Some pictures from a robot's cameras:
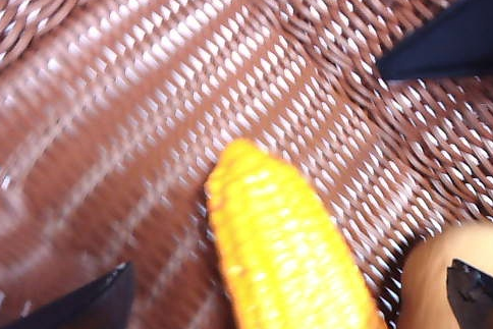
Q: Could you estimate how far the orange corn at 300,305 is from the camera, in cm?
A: 15.3 centimetres
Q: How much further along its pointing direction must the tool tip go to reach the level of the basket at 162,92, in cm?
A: 8.3 centimetres
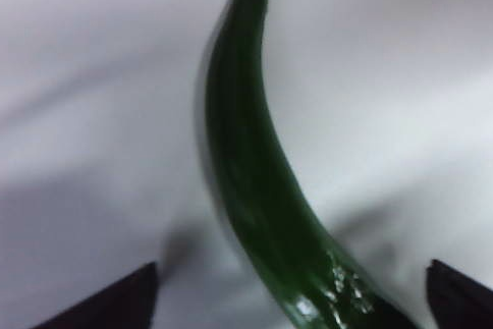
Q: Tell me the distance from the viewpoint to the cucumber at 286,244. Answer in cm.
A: 12.0 centimetres
